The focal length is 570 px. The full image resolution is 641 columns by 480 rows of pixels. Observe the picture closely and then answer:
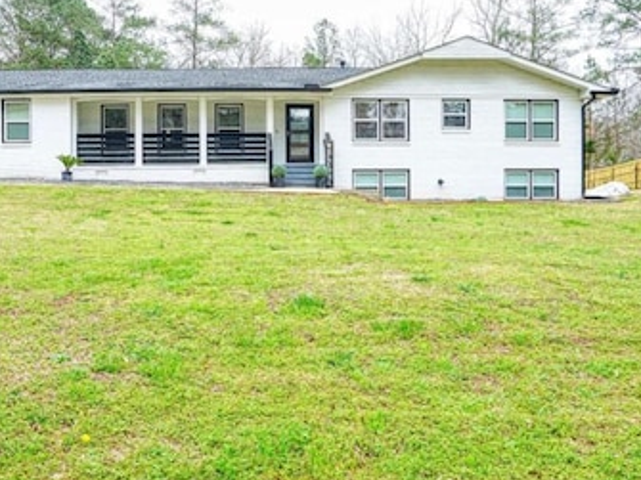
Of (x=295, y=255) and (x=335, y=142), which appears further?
(x=335, y=142)

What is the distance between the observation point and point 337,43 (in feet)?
110

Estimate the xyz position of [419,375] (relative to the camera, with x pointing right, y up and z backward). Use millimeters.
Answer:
(625, -860, -3835)

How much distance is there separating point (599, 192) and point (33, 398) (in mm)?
17609

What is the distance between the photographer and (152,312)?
476 centimetres

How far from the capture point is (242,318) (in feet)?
15.5

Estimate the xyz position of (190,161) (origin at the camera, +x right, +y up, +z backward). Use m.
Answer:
(-4.07, 2.45, -17.32)

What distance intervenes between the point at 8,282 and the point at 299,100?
13380mm

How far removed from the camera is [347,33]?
111 ft

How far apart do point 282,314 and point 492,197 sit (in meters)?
13.7

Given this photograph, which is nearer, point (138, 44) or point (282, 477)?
point (282, 477)

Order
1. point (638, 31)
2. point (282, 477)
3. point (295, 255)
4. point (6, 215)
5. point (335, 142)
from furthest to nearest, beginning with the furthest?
point (638, 31) > point (335, 142) > point (6, 215) > point (295, 255) > point (282, 477)

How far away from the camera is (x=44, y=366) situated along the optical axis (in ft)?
12.1

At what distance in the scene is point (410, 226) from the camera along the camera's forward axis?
10058 millimetres

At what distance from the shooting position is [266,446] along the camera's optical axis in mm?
2947

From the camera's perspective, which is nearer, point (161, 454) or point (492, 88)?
point (161, 454)

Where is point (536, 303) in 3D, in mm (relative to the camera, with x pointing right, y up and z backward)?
(1940, -552, -5440)

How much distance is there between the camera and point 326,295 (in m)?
5.45

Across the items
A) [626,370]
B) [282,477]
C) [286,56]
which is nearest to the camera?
[282,477]

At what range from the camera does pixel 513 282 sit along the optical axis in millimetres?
6146

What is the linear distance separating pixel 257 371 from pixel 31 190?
37.1 feet

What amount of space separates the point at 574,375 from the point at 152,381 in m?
2.71

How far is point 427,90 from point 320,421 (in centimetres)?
1511
